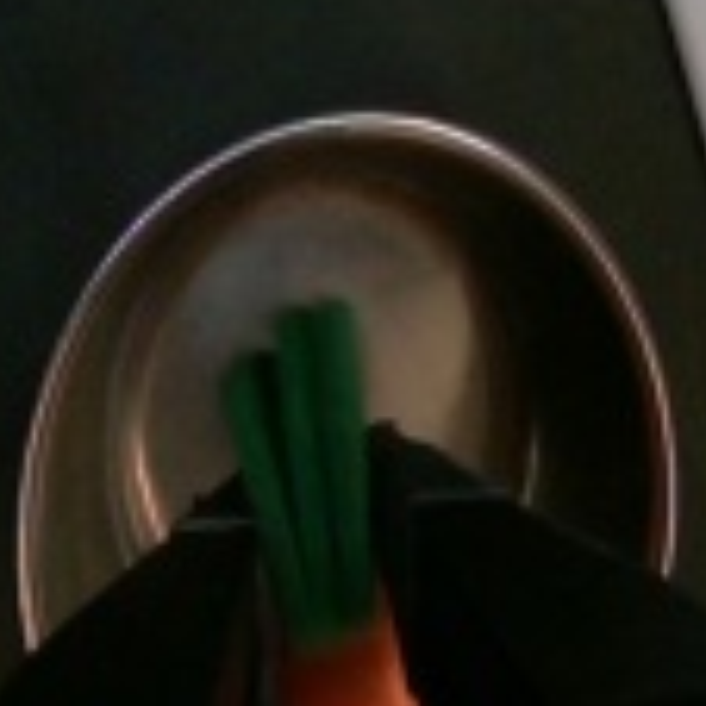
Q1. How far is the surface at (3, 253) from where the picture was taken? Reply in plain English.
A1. Along the camera's viewing axis, the surface at (3, 253) is 201 mm out.

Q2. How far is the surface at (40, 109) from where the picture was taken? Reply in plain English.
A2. Along the camera's viewing axis, the surface at (40, 109) is 195 mm out.

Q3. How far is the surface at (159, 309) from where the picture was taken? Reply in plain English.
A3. Along the camera's viewing axis, the surface at (159, 309) is 202 mm out.

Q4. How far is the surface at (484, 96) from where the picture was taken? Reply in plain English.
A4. Along the camera's viewing axis, the surface at (484, 96) is 206 mm out.

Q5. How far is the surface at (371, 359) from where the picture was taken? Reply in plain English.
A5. Along the camera's viewing axis, the surface at (371, 359) is 211 mm out.

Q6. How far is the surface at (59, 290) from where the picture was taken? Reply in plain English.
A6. Along the camera's viewing axis, the surface at (59, 290) is 205 mm out.

